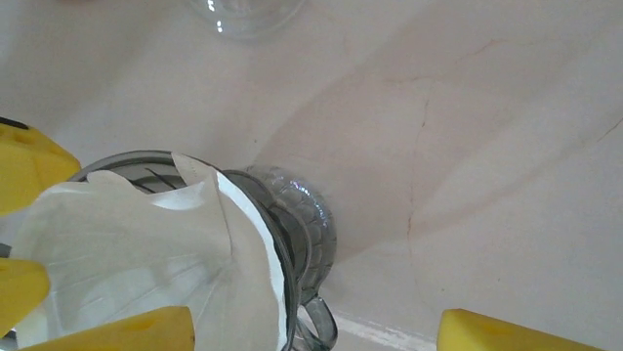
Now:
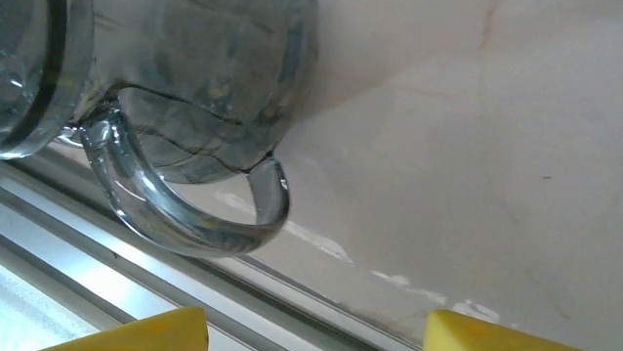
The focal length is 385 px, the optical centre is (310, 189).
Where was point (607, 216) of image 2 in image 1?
[468, 304]
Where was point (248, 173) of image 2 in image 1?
[305, 305]
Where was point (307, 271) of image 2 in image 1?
[333, 349]
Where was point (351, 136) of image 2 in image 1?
[350, 276]
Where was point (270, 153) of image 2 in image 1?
[317, 294]
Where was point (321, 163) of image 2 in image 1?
[336, 291]
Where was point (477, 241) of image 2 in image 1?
[417, 322]
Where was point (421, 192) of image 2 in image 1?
[388, 301]
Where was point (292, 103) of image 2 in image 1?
[326, 269]
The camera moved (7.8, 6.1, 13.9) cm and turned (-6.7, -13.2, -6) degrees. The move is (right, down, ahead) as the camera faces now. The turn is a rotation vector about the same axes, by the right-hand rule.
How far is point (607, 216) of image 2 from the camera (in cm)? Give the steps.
Same point in image 1: (468, 304)
Lens distortion: small
With the camera's turn undone = (468, 304) rotated by (6.7, 13.2, 6) degrees = (564, 290)
Disparity in y = 290 − 216 = 74 px
Pixels from centre = 290 − 189 = 101 px
Depth = (focal length × move down − pixels from centre × move ahead) / disparity = (385 × 6.1 − 101 × 13.9) / 74 = (2348.5 − 1403.9) / 74 = 944.6 / 74 = 12.8 cm
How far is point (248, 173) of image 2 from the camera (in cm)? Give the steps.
Same point in image 1: (305, 305)
Lens distortion: small
With the camera's turn undone = (305, 305) rotated by (6.7, 13.2, 6) degrees = (384, 263)
Disparity in x = 384 − 248 = 136 px
Pixels from centre = 384 − 310 = 74 px
Depth = (focal length × move right − pixels from centre × move ahead) / disparity = (385 × 7.8 − 74 × 13.9) / 136 = (3003 − 1028.6) / 136 = 1974.4 / 136 = 14.5 cm
